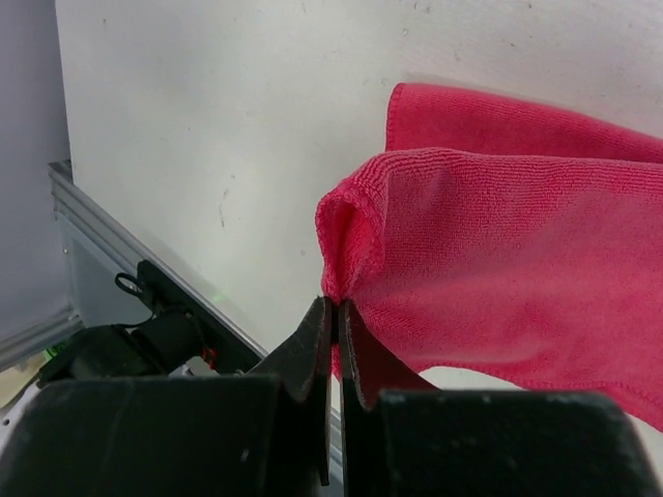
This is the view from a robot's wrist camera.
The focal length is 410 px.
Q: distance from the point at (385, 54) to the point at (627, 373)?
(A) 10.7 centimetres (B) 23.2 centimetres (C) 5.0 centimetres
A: B
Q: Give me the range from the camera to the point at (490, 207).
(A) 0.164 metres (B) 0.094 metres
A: A
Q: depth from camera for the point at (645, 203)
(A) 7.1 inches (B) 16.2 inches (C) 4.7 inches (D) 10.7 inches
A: A
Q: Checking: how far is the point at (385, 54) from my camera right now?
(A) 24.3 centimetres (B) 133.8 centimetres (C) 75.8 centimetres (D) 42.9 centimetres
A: A
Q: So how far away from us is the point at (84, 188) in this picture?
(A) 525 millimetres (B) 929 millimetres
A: A
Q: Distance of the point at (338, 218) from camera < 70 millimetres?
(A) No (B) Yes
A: A
